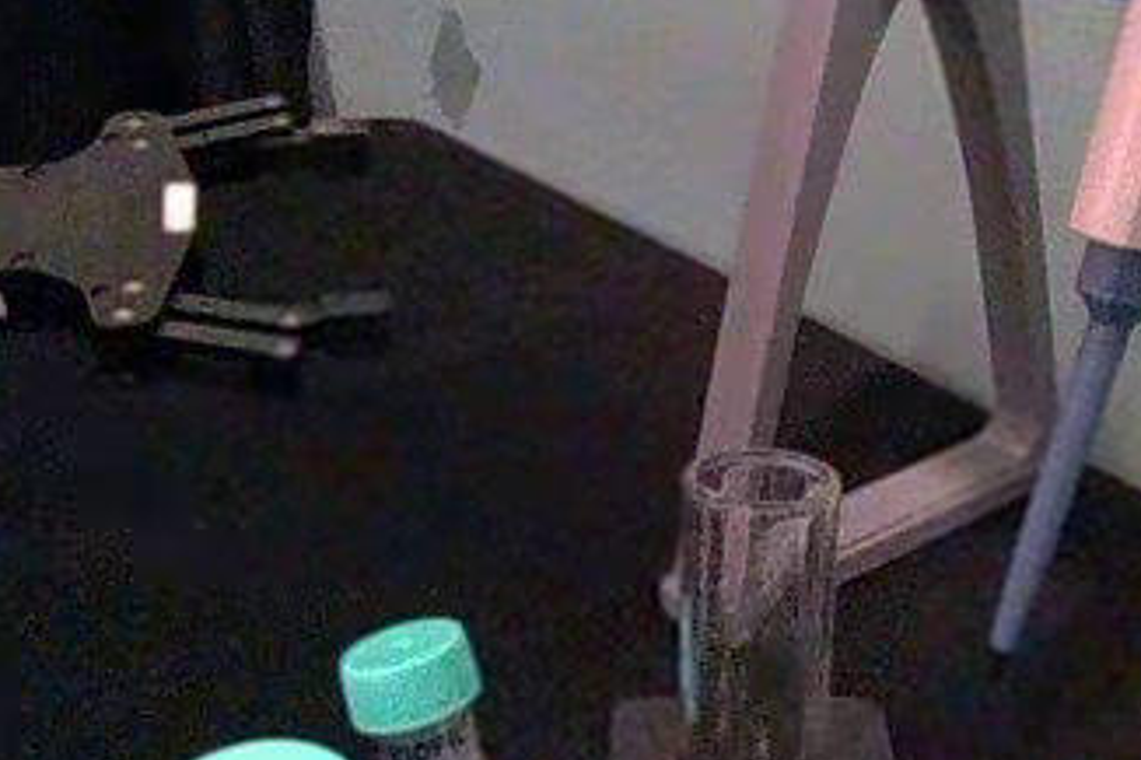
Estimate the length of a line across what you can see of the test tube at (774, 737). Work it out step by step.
Real span ≈ 1.4 cm
Endpoints: (688, 734), (828, 739)
Span in pixels = √((828 - 688)² + (739 - 734)²) = 140 px
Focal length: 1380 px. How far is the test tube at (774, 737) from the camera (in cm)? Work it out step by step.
Distance = focal length · real span / span in pixels = 1380 · 1.4 / 140 = 13.8 cm
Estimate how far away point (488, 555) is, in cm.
46.7
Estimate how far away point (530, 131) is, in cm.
80.3
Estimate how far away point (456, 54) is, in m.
0.849
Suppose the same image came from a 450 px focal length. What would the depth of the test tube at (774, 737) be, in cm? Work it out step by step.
Distance = focal length · real span / span in pixels = 450 · 1.4 / 140 = 4.5 cm
